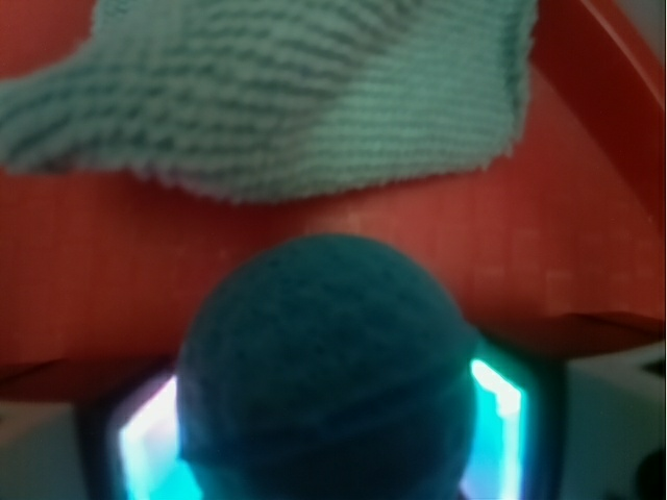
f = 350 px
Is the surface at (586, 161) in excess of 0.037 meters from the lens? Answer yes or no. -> yes
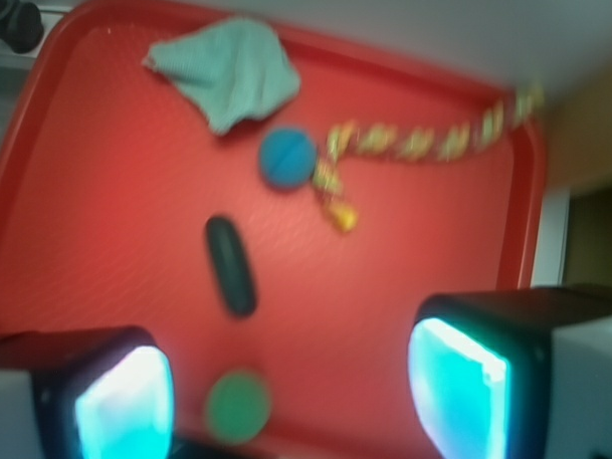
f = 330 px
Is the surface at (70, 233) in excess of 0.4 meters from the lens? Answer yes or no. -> no
